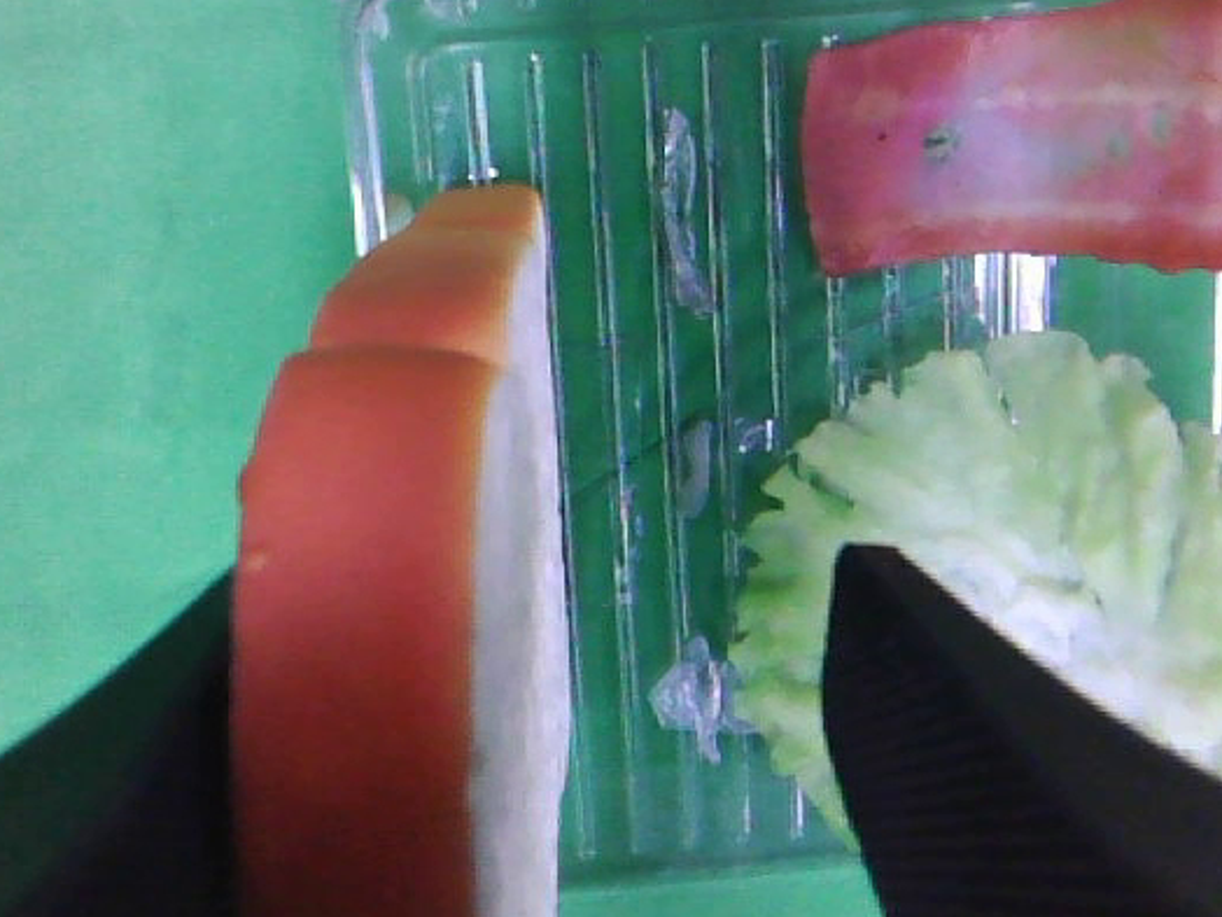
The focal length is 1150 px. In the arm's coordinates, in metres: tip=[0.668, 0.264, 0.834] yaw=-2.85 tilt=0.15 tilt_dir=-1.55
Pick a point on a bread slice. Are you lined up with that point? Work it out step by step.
Bread slice: at (402, 612)
Going straight down, the gripper lands at: (528, 381)
Gap right in the image ≈ -0.014 m
Gap up in the image ≈ 0.016 m, after correcting for the viewing angle (in raw pixels, the point is below the landing spot)
Image right, in the arm's axes = (cos(yaw), sin(yaw)) = (cos(-2.85), sin(-2.85)) = (-0.958, -0.287)
Image up, in the arm's axes = (-sin(yaw), cos(yaw)) = (0.287, -0.958)
Move = gap right · image right + gap up · image up = -0.014 · (-0.958, -0.287) + 0.016 · (0.287, -0.958) = (0.018, -0.011) m
Target = tip + move = (0.668, 0.264) + (0.018, -0.011) = (0.686, 0.253) m
Distance to move = √(0.018² + (-0.011)²) = 0.021 m
Lined up (within 0.02 m)? 0.021 ≥ 0.02, so no
